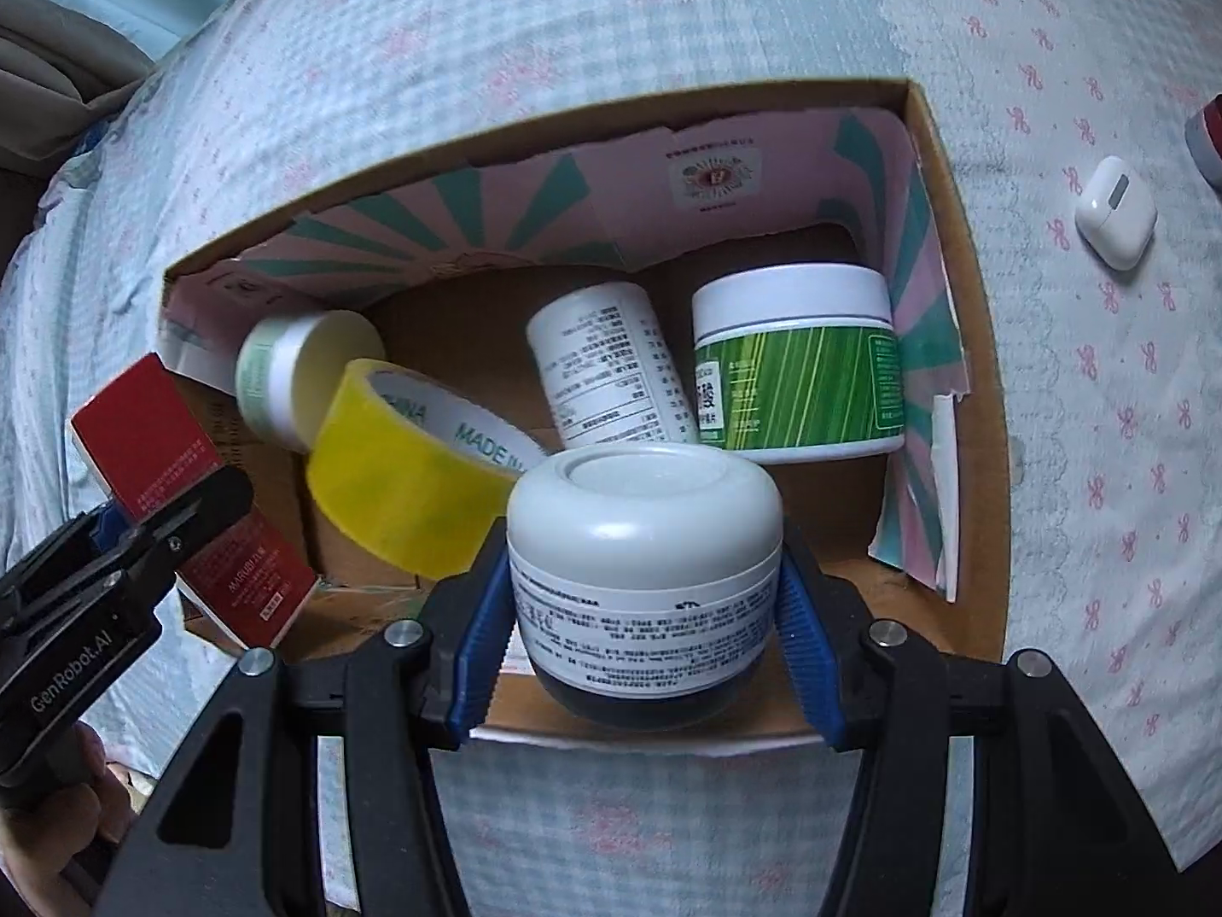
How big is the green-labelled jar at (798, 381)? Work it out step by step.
True size ≈ 5.6 cm
Endpoints: (790, 264), (804, 461)
Size in pixels = √((804 − 790)² + (461 − 264)²) = 197 px
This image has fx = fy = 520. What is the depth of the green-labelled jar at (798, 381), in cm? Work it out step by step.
Distance from the camera = focal length × true size / size in pixels = 520 × 5.6 / 197 = 14.8 cm
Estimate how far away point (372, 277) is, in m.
0.210
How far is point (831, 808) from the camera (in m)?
0.185
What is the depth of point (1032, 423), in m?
0.181
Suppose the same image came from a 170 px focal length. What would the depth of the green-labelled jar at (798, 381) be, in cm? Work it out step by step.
Distance from the camera = focal length × true size / size in pixels = 170 × 5.6 / 197 = 4.8 cm
